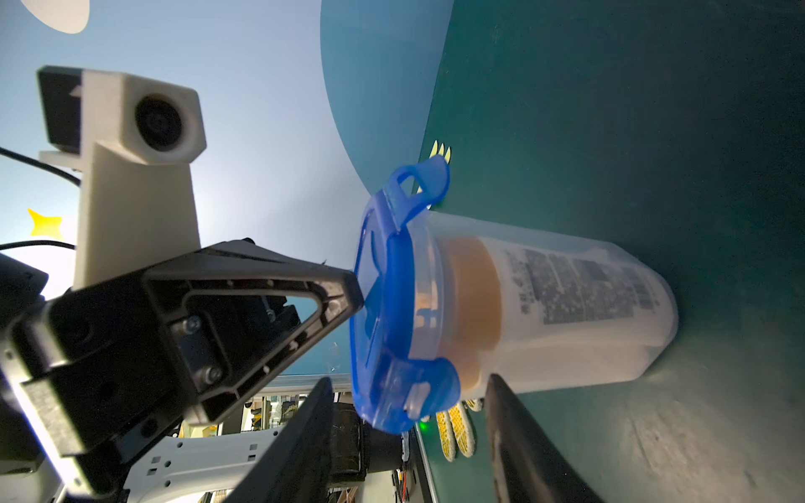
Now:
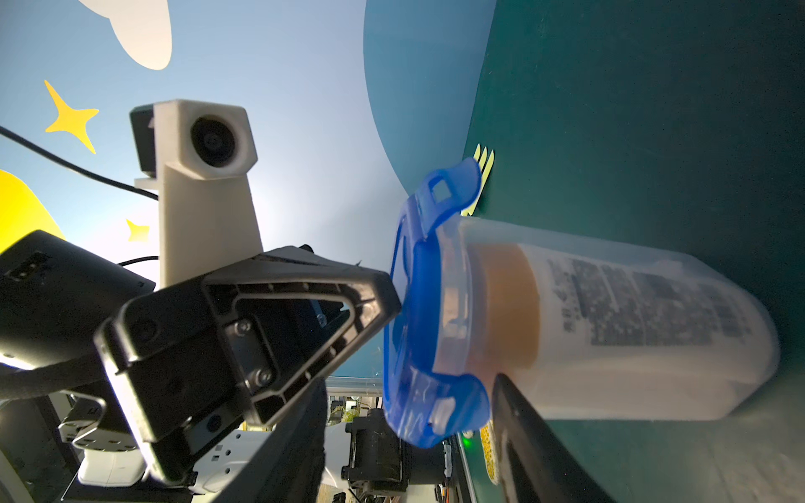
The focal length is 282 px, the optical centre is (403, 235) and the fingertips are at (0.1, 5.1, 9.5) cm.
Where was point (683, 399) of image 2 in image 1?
[610, 365]
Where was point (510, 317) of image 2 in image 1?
[475, 304]
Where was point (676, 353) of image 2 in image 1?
[607, 325]
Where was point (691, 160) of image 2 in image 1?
[617, 163]
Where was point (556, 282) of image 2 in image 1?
[513, 270]
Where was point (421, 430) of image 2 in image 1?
[395, 417]
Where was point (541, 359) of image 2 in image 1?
[503, 340]
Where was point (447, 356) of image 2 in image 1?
[421, 343]
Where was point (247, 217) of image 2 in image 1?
[186, 208]
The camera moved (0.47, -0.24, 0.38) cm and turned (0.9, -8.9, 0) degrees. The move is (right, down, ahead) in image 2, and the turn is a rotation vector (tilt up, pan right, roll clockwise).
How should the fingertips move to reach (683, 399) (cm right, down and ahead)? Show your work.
Same point in image 1: (610, 365)
Lens distortion: small
With the camera's turn undone = (610, 365) rotated by (-0.9, 8.9, 0) degrees = (689, 390)
Shift in y = 390 - 399 = -9 px, too small to triangulate
Depth: about 11.0 cm
Right of the camera: about 10.9 cm
Down from the camera: about 6.0 cm
From the fingertips = (right, down, depth) - fingertips = (10.9, 6.0, 11.0) - (0.1, 5.1, 9.5) = (10.8, 0.9, 1.5) cm
Between the fingers? no
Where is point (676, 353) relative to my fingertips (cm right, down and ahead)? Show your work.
Same point in image 1: (607, 325)
Lens distortion: small
With the camera's turn undone = (607, 325) rotated by (-0.9, 8.9, 0) degrees = (684, 343)
Shift in y = 343 - 353 = -10 px
Pixels from centre = 343 - 235 = 108 px
Depth = (focal length * move down - pixels from centre * move ahead) / shift = (282 * (-0.24) - 108 * 0.38) / (-10) = (-67.68 - 41.04) / (-10) = -108.72 / (-10) = 10.9 cm
Right of the camera: about 10.5 cm
Down from the camera: about 4.3 cm
From the fingertips = (right, down, depth) - fingertips = (10.5, 4.3, 10.9) - (0.1, 5.1, 9.5) = (10.4, -0.8, 1.4) cm
Between the fingers? no
